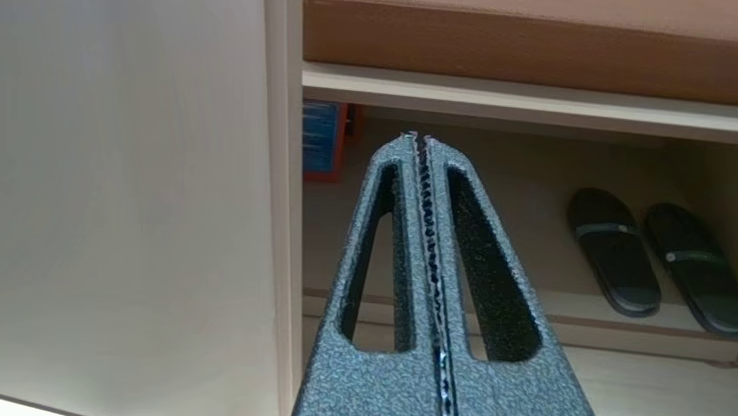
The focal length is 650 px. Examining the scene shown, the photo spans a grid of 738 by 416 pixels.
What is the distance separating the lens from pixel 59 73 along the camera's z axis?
513 millimetres

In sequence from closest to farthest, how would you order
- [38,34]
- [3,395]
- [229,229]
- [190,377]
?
1. [38,34]
2. [229,229]
3. [190,377]
4. [3,395]

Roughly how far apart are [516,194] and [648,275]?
267 millimetres

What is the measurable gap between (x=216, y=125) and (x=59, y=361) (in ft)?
1.492

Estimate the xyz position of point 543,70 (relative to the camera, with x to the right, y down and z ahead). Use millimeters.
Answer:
(210, -167, 781)

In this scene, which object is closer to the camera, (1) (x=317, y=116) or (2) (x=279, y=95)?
(2) (x=279, y=95)

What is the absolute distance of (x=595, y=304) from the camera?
100.5cm

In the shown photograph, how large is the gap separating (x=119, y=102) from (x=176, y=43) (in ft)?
0.275

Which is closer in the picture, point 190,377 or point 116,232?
point 116,232

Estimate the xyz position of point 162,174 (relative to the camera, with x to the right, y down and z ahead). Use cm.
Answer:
(-18.3, -3.0, 55.9)

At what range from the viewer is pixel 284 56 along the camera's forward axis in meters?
0.477

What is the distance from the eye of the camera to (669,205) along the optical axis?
1.144 meters

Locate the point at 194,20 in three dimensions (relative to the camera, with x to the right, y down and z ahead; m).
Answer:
(-0.128, -0.136, 0.460)

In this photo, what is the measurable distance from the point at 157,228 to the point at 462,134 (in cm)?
79.4

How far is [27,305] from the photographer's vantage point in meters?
0.727

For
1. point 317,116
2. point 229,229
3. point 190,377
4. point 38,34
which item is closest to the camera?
point 38,34

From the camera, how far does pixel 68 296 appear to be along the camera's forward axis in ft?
2.296

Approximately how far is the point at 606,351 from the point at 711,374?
15.7 centimetres

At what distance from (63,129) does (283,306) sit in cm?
26.3

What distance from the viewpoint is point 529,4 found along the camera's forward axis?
75.8 cm

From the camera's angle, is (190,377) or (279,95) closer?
(279,95)

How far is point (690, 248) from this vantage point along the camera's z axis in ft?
3.439

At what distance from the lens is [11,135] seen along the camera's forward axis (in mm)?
567
